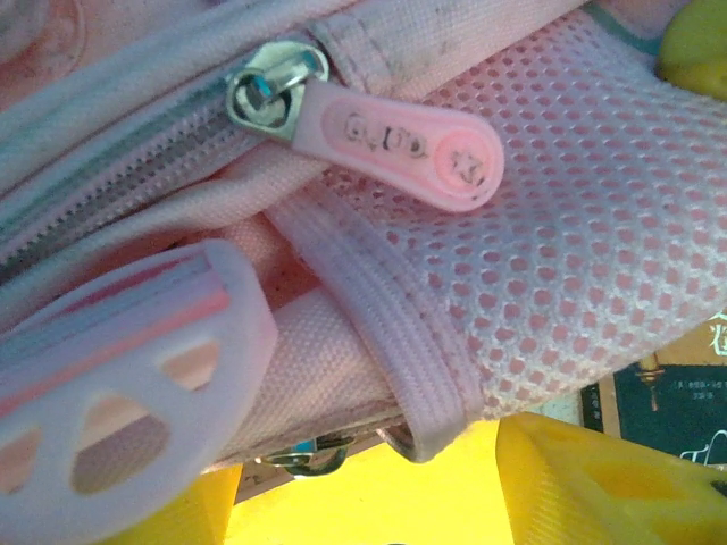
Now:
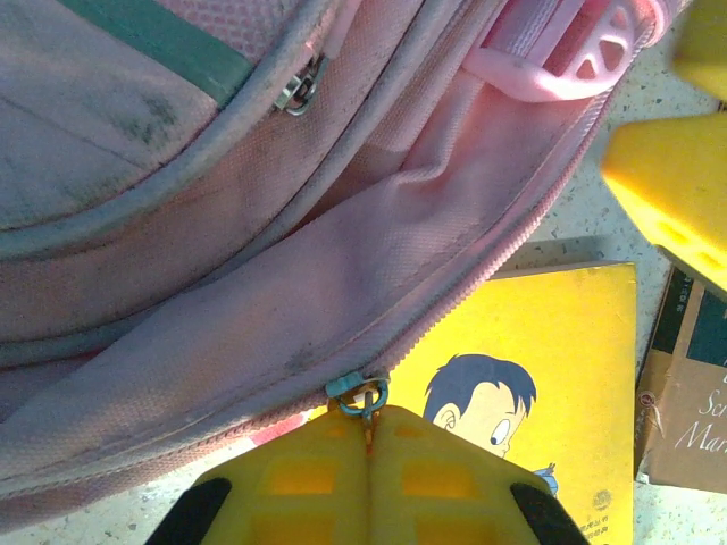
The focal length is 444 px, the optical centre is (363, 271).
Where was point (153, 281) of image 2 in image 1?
out of view
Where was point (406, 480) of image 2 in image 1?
on the gripper
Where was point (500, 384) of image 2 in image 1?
out of view
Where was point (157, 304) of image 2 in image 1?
out of view
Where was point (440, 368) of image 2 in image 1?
out of view
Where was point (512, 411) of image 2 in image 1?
out of view
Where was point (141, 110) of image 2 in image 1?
out of view
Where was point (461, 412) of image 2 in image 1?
out of view
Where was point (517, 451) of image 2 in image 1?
out of view
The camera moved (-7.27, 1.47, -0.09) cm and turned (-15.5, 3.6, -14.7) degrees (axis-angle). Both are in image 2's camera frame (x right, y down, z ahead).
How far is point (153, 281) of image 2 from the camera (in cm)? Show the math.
Same point in image 1: out of view, so can't triangulate
Depth by eye ~ 10.7 cm
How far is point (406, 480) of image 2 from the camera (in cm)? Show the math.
Same point in image 1: it moves with the camera, so can't triangulate
Depth by eye ~ 6.8 cm
